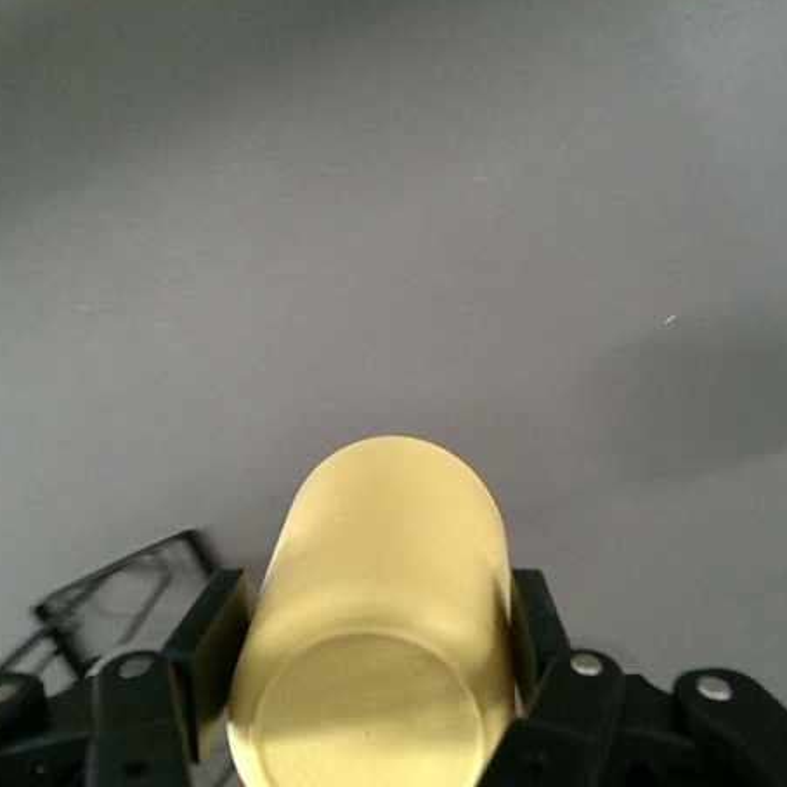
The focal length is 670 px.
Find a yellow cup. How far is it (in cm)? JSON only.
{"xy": [375, 669], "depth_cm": 12.1}
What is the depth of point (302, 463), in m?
0.404
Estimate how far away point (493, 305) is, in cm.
36.6
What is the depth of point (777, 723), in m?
0.097
